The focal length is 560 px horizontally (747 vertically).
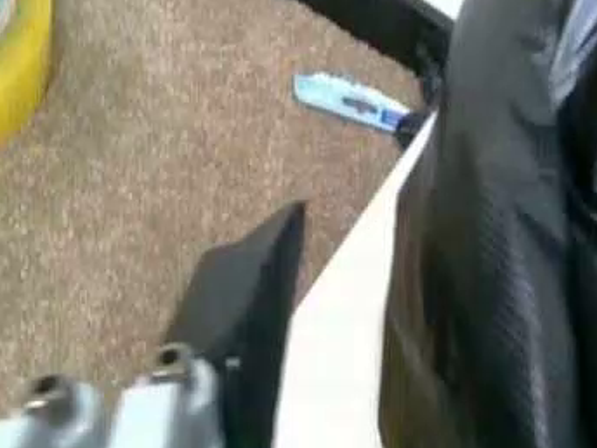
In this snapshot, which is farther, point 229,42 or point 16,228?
point 229,42

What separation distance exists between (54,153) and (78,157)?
1.3 cm

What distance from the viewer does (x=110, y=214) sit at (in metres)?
0.351

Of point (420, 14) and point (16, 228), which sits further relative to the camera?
point (420, 14)

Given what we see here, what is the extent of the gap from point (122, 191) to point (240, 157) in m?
0.079

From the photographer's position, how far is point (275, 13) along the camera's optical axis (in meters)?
0.439

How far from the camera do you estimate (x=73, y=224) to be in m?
0.341

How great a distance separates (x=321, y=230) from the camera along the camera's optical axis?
1.321 ft

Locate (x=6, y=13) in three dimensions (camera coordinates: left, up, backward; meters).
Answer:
(0.151, 0.083, -0.321)

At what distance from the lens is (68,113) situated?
0.360 metres

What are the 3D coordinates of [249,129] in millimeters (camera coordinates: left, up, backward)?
(32, 49, -403)

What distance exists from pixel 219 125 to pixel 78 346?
0.140 m

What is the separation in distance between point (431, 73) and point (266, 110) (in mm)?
146

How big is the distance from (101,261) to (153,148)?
0.065m

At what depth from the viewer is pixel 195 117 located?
15.37 inches

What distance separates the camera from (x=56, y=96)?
36.0cm

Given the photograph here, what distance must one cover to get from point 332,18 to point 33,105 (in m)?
0.219

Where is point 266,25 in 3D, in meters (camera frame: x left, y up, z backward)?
(0.022, 0.112, -0.433)

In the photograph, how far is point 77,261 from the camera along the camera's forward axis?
33.6 centimetres

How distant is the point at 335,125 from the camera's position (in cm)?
43.3
